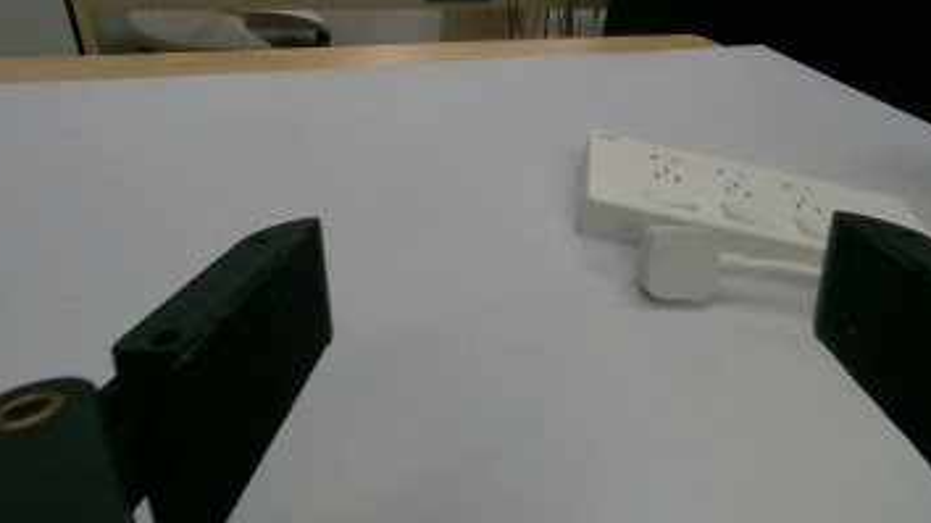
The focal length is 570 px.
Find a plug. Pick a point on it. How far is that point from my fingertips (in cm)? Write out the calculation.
Where the fingertips would meet: pixel (561, 245), depth ~ 11.4 cm
Plug: pixel (677, 261), depth ~ 27.8 cm
Forward = object depth - fingertip depth = 27.8 - 11.4 = 16.4 cm
Right of the fingertips ~ 7.0 cm
Down from the fingertips ~ 1.9 cm
Total distance = sqrt(forward**2 + right**2 + down**2) = sqrt(16.4**2 + 7.0**2 + 1.9**2) = 17.9 cm
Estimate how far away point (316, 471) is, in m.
0.186
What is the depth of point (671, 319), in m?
0.278
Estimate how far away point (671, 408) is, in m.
0.232
